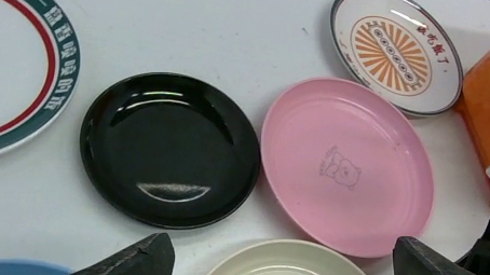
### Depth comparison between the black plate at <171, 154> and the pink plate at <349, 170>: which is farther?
the pink plate

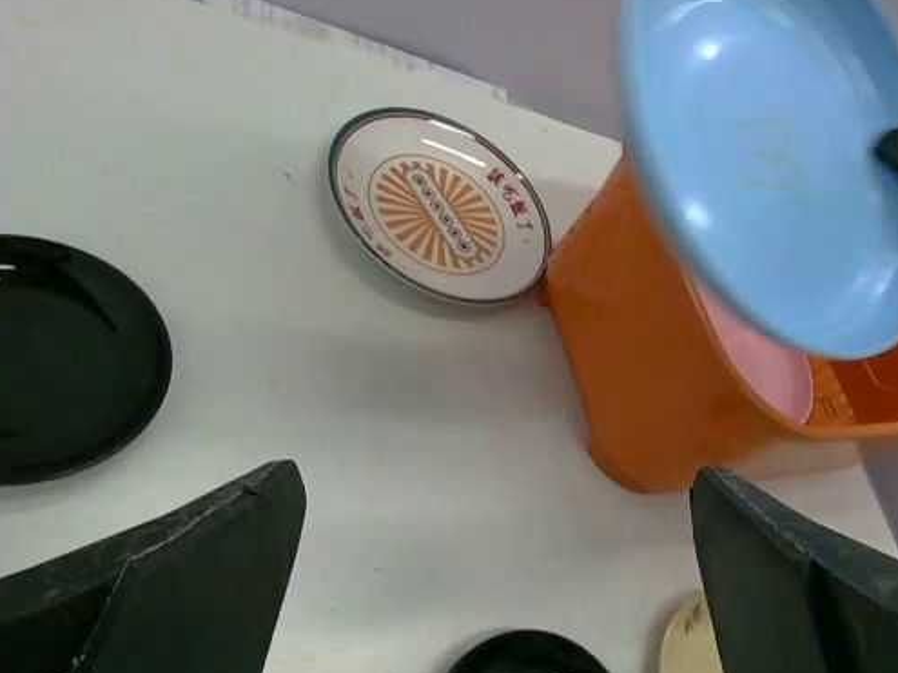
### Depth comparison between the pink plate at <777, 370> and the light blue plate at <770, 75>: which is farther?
the pink plate

